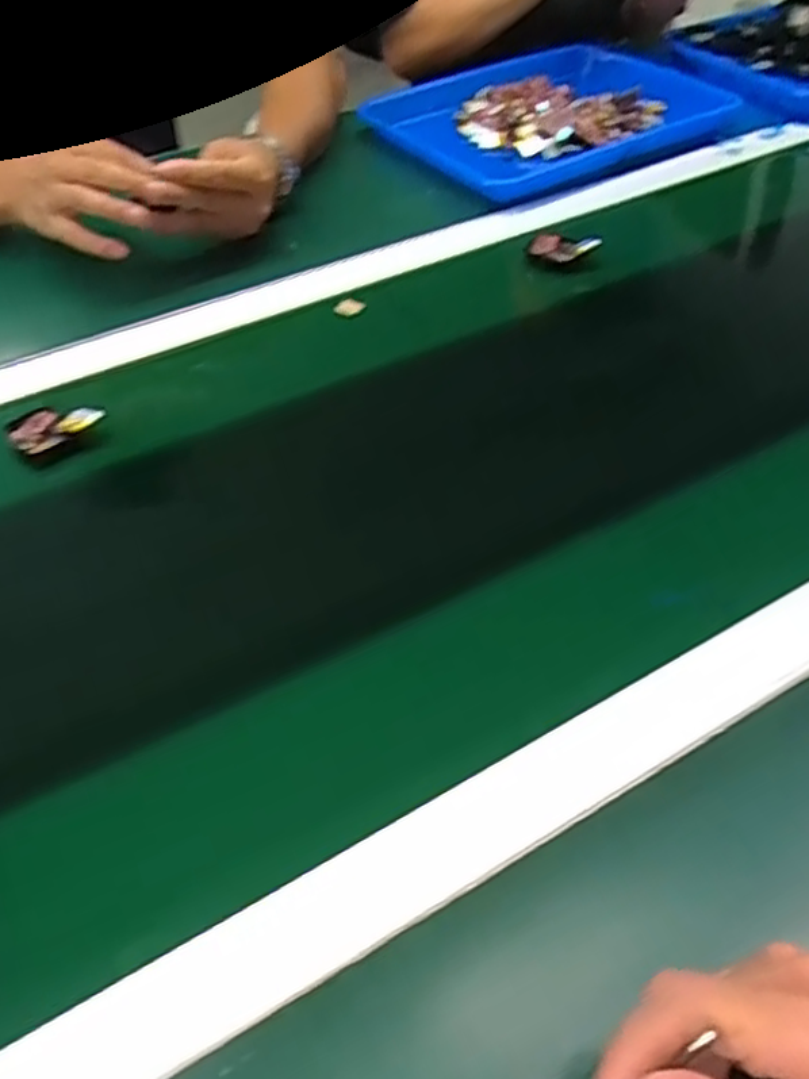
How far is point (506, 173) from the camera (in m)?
0.88
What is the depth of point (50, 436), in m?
0.56
